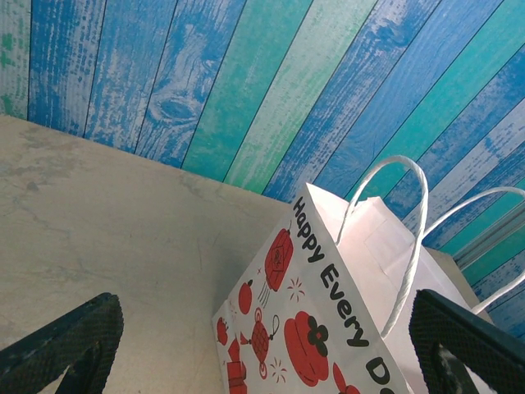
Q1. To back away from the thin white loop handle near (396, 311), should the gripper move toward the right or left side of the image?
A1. left

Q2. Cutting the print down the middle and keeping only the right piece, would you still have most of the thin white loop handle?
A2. yes

